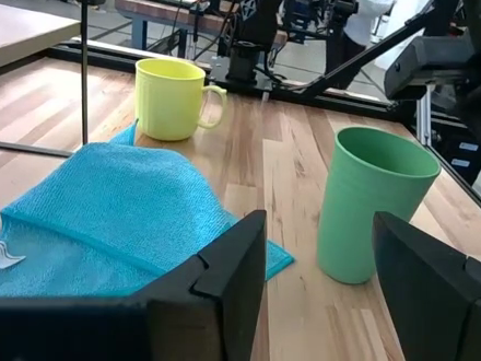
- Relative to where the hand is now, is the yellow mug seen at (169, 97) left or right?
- Left.
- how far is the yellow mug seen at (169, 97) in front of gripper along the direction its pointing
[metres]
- 0.341 m.
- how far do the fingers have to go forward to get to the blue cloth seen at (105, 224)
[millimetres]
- 151 mm.
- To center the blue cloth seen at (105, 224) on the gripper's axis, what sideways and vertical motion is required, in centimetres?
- Left: 16.0 cm; down: 8.3 cm.
